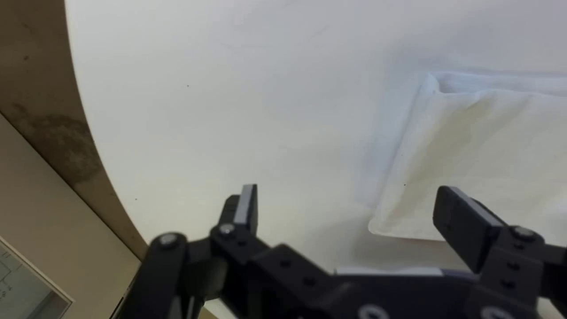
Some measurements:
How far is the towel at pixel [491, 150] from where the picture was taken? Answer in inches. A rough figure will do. 11 in
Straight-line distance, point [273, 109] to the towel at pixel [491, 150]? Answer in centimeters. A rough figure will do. 19 cm
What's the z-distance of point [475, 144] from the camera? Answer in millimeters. 276 mm
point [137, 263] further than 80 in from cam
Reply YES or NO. NO
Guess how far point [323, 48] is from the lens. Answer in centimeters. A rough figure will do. 25 cm
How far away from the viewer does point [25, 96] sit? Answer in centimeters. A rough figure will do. 124 cm
